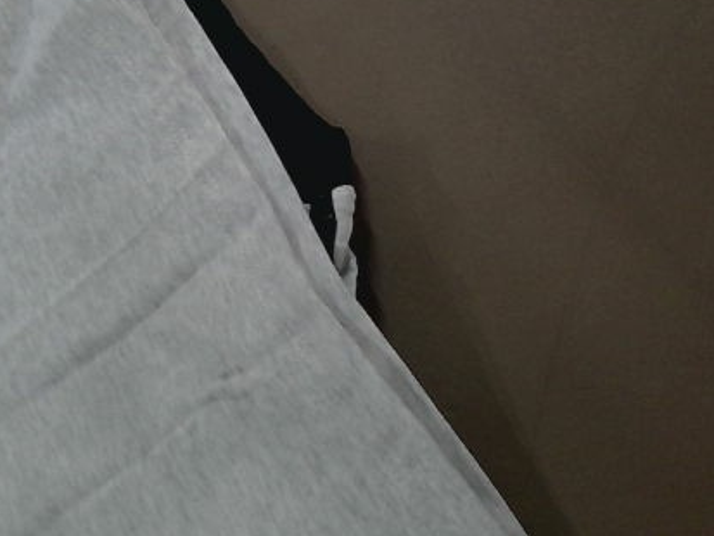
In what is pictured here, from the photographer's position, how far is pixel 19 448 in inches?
10.94

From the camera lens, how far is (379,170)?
26.4cm

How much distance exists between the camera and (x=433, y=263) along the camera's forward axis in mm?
255

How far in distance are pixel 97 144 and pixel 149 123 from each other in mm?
22

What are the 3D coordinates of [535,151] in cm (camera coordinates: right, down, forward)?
(5.5, -3.6, 25.2)

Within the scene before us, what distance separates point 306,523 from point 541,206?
122 mm

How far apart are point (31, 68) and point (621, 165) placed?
218mm

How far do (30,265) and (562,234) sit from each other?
7.35 inches

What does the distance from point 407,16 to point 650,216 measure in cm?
10.2

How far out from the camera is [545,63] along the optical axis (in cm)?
25.5

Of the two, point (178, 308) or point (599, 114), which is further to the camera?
point (178, 308)

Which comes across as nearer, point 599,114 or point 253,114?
point 599,114

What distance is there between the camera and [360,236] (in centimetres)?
26.2

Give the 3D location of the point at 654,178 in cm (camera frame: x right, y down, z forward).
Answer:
(8.7, -2.6, 24.3)

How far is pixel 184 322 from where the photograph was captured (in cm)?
26.9

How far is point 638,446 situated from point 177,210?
0.535 feet

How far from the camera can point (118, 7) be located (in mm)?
294

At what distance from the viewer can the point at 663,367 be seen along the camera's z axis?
0.769 feet

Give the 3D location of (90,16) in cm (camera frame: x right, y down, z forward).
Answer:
(-10.2, -9.7, 29.6)

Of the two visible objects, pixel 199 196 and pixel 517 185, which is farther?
pixel 199 196

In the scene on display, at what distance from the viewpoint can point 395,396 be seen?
0.249 meters
